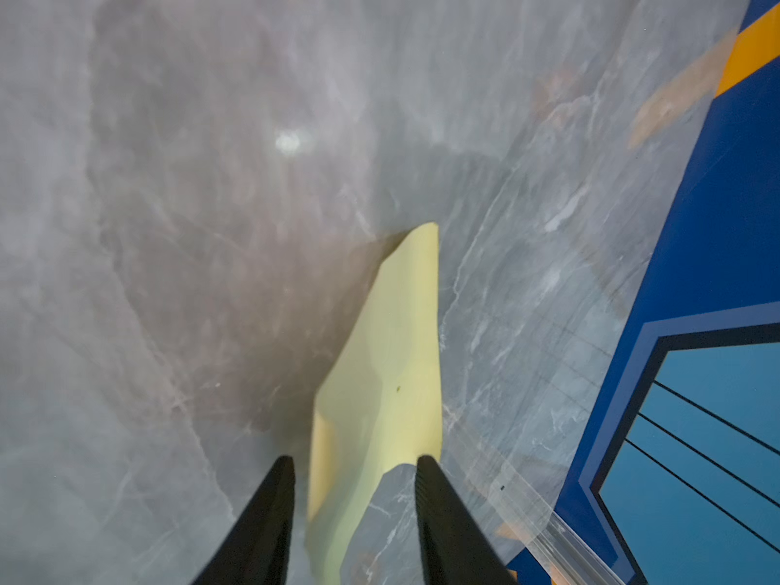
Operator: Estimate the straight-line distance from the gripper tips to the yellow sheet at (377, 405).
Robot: 3 centimeters
